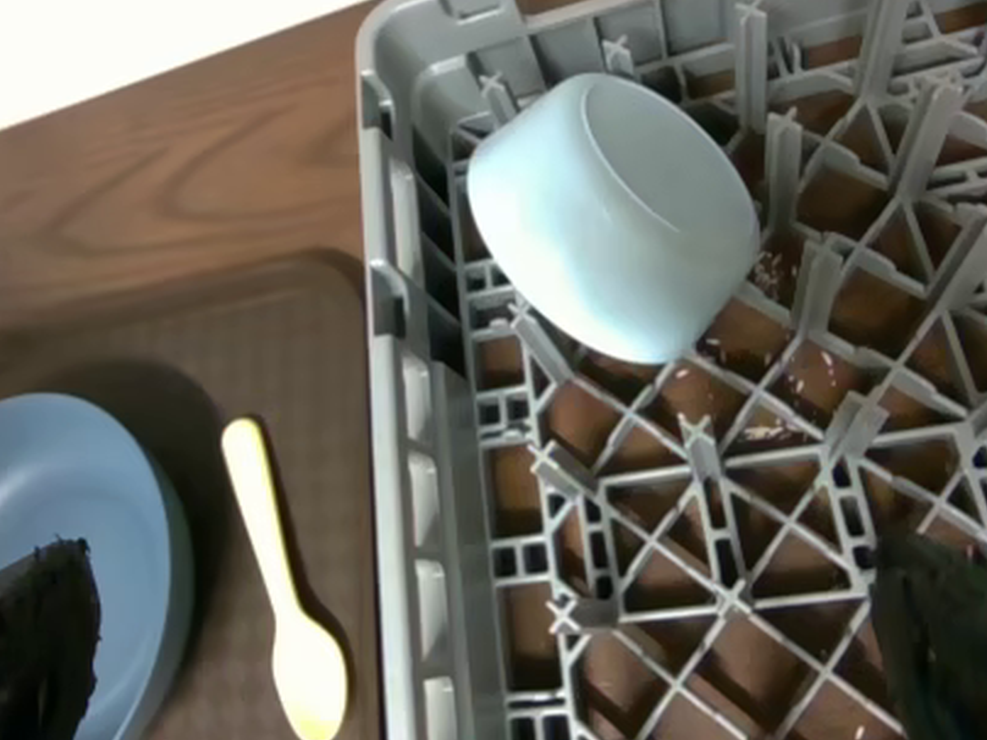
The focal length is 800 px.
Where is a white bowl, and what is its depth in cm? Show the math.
Pixel: (614, 213)
Edge pixels: (517, 118), (714, 315)
Size in pixels = √((714 - 517)² + (315 - 118)²) = 279 px
Physical size ≈ 10.2 cm
Depth = focal length · physical size / size in pixels = 800 · 10.2 / 279 = 29.2 cm
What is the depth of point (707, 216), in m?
0.282
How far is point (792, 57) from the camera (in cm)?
38.3
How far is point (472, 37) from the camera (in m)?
0.376
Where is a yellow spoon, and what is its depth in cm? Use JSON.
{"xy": [306, 658], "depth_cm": 35.6}
